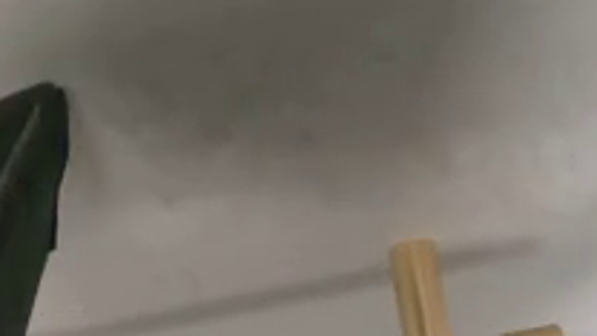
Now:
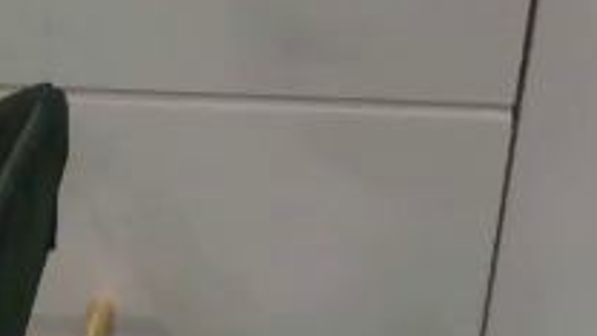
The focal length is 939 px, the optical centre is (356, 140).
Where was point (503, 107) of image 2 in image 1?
out of view
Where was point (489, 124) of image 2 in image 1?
out of view
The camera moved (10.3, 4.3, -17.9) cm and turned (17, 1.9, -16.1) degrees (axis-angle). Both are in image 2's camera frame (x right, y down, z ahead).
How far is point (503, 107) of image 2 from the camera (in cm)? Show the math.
In image 1: out of view, so can't triangulate
Estimated depth ≈ 31.2 cm
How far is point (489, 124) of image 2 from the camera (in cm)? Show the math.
In image 1: out of view, so can't triangulate
Estimated depth ≈ 31.7 cm
